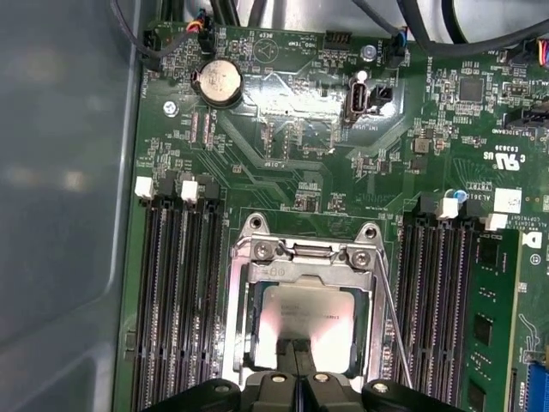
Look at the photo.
[request] In the real world, how wide is the round silver coin battery? Answer in a sentence.
[reply] Measured across, the round silver coin battery comes to 24 mm.
[request] Let me know the depth of the round silver coin battery. Answer in a sentence.
[reply] From where the picture was taken, the round silver coin battery is about 162 mm away.
[request] What's the camera depth reading for the green motherboard? Tell me briefly.
[reply] The green motherboard is at a depth of 167 mm.
